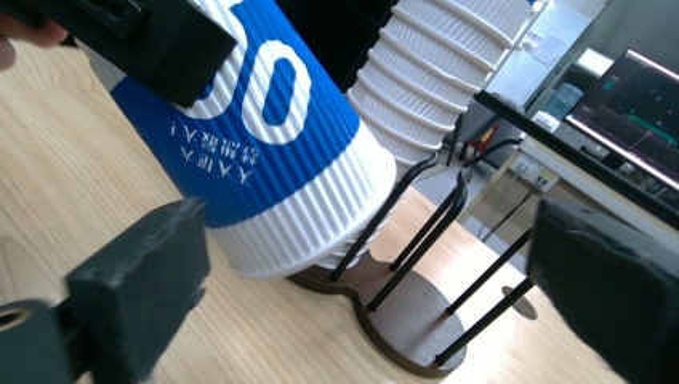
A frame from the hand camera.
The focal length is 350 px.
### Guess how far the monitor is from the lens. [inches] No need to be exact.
61

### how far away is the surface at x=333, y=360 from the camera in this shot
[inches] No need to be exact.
9

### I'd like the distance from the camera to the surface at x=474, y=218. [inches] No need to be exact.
61

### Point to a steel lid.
no steel lid in view

